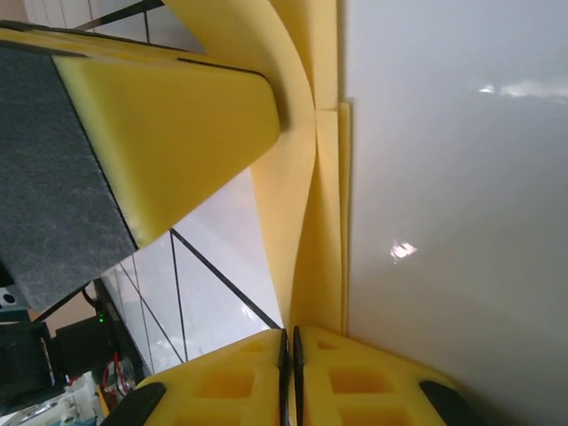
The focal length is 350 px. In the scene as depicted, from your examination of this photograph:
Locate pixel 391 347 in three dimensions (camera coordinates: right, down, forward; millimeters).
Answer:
(23, 28, 75)

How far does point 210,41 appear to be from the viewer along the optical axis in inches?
3.68

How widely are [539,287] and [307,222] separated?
1.88 inches

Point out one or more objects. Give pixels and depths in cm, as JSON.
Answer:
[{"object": "paper", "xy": [306, 223], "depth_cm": 8.5}]

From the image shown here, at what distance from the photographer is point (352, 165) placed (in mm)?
72

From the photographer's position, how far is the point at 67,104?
0.055 meters

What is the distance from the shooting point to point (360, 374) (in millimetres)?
71

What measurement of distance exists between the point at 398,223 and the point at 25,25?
0.364ft

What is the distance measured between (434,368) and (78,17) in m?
0.295

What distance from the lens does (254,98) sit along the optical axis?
73mm

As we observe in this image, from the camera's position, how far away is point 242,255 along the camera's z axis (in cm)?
12.2

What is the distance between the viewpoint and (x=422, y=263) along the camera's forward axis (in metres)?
0.064

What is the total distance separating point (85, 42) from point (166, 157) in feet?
0.142

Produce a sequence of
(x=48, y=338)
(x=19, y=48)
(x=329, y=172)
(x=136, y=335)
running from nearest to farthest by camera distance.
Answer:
(x=19, y=48)
(x=329, y=172)
(x=136, y=335)
(x=48, y=338)

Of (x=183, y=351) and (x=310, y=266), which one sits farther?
(x=183, y=351)

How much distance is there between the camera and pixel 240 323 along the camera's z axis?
0.447ft

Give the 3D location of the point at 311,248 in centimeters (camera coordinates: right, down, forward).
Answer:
(0.7, 0.8, 8.7)

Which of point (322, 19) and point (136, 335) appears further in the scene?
point (136, 335)
